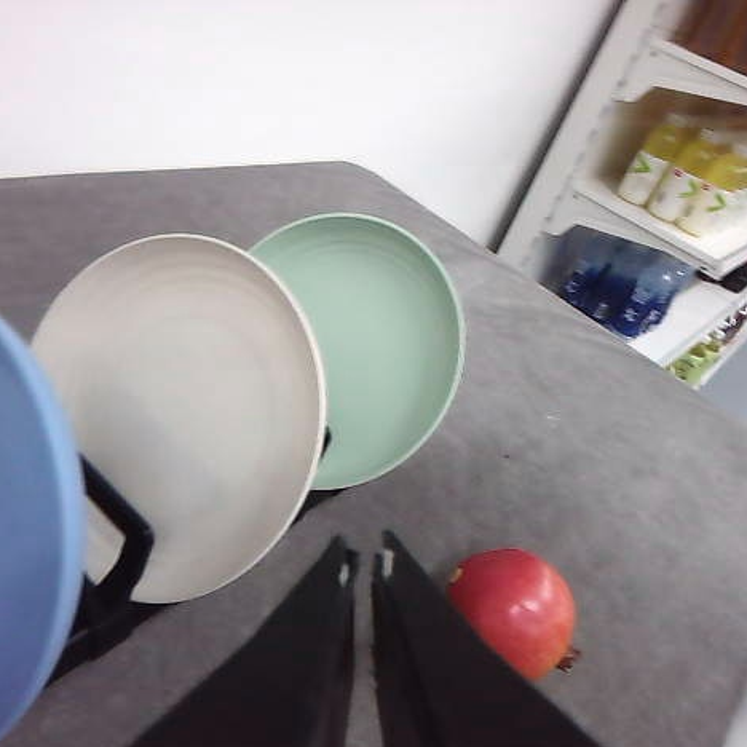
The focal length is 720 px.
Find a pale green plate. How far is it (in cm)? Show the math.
Pixel: (377, 296)
Opposite edges: (338, 215), (403, 458)
Span in pixels = sqrt((403 - 338)^2 + (458 - 215)^2) = 252 px
Physical span ≈ 18.5 cm
Distance from the camera = focal length * physical span / span in pixels = 720 * 18.5 / 252 = 52.9 cm
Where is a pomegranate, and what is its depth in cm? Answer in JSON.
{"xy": [511, 594], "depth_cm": 43.6}
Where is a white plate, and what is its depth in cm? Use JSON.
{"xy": [177, 351], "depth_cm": 43.4}
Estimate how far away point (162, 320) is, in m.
0.44
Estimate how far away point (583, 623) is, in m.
0.53
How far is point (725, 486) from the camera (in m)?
0.74
